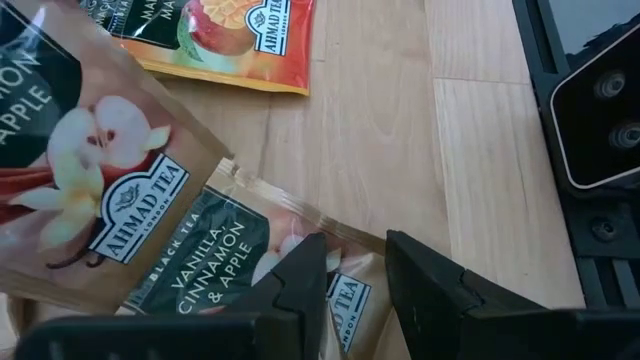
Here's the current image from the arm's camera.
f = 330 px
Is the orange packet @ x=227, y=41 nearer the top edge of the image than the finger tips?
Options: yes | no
yes
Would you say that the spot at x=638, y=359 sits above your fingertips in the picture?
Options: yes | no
no
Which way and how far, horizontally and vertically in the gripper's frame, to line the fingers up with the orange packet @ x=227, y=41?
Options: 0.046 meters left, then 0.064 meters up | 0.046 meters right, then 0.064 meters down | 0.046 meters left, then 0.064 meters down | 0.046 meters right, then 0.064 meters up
0.046 meters left, then 0.064 meters up
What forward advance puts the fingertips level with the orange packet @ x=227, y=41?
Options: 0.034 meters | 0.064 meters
0.034 meters
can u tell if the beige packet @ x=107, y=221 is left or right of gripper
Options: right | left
left
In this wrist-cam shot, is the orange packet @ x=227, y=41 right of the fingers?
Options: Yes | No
No
